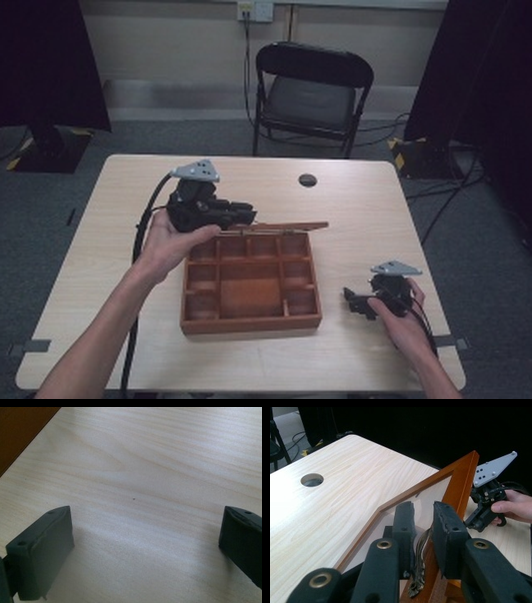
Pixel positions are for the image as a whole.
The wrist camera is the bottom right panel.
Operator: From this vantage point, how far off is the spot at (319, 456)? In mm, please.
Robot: 496 mm
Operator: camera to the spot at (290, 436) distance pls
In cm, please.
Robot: 158.6 cm
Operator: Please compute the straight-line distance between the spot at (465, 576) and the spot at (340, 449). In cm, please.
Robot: 54.7 cm
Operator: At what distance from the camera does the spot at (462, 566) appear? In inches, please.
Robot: 2.9 in
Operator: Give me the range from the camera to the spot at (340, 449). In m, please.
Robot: 0.538 m
